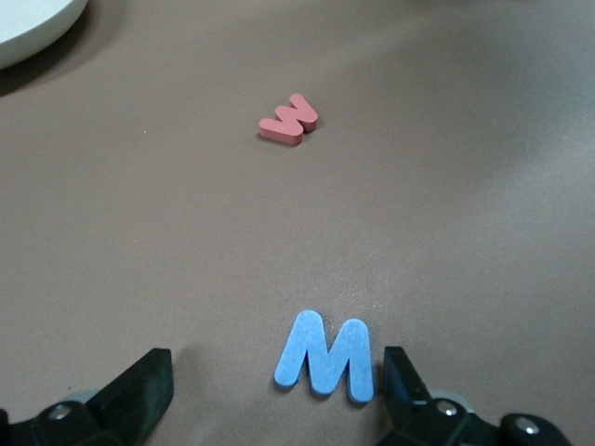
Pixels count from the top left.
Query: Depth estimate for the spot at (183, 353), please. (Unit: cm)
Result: Around 14.7 cm.
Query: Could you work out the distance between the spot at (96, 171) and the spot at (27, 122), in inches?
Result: Around 2.4 in.
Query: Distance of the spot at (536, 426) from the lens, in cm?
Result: Around 9.3 cm.
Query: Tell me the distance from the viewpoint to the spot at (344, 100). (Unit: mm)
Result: Around 230 mm.
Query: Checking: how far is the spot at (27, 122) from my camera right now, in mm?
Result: Around 208 mm.
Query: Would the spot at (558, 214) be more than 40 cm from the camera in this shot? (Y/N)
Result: N.
